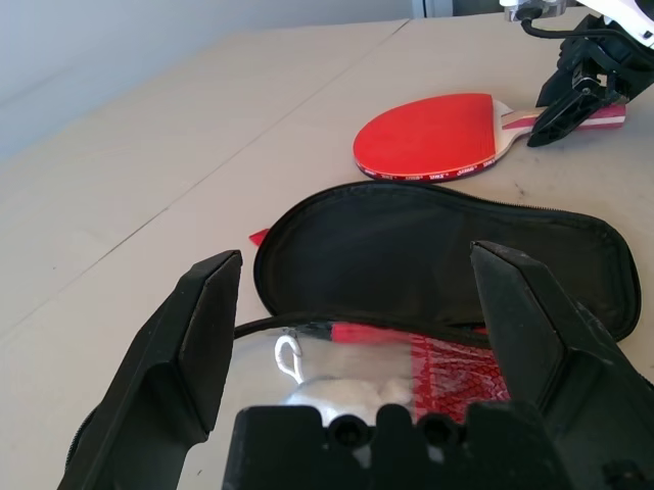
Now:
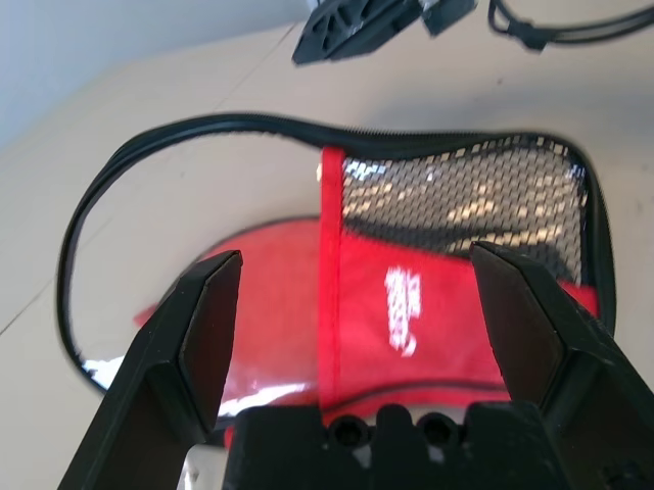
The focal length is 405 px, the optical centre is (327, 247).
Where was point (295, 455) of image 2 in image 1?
on the gripper
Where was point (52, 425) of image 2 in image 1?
hidden
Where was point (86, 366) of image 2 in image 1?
hidden
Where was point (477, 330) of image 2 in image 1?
hidden
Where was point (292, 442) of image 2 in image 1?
on the gripper
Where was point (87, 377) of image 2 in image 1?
hidden
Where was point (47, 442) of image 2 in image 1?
hidden
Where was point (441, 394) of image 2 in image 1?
hidden
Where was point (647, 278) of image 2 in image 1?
out of view
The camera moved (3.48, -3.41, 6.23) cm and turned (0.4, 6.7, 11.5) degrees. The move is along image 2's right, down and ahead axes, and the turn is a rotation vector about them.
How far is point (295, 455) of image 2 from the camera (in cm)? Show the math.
Match in image 1: it moves with the camera, so can't triangulate
Estimated depth ≈ 5.7 cm
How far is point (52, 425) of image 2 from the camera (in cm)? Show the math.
Match in image 1: hidden, so can't triangulate
Estimated depth ≈ 24.7 cm
